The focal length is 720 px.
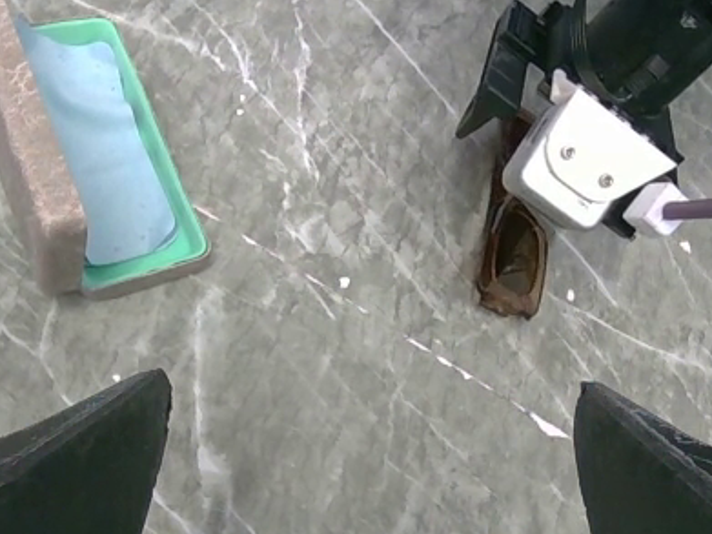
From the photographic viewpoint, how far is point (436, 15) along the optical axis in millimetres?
509

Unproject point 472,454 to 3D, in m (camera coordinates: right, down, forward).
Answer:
(0.062, 0.100, 0.371)

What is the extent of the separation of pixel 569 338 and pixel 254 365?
0.614 feet

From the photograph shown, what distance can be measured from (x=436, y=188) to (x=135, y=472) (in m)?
0.334

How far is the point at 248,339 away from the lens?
14.53 inches

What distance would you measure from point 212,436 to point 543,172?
0.196m

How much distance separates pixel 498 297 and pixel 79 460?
0.318 meters

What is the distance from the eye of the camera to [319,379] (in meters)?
0.368

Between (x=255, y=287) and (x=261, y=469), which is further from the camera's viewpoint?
(x=255, y=287)

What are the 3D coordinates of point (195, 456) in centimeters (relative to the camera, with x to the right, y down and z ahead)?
(-7.6, 9.0, 33.7)

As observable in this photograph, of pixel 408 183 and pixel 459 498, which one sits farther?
pixel 408 183

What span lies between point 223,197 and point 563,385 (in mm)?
220

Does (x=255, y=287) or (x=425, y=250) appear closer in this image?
(x=255, y=287)

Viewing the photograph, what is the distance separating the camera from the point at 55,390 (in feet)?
1.097

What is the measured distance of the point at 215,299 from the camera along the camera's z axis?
374 millimetres

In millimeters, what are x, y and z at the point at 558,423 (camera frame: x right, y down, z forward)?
(114, 88, 391)

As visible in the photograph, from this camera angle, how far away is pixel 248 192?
40.8 cm

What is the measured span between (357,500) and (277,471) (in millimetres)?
42

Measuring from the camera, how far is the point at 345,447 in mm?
356

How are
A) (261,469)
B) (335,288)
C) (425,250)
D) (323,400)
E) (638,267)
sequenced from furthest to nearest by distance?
(638,267)
(425,250)
(335,288)
(323,400)
(261,469)

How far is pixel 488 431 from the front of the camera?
0.379 metres

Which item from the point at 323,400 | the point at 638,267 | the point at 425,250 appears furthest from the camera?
the point at 638,267

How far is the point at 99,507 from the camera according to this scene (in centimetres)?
11.6
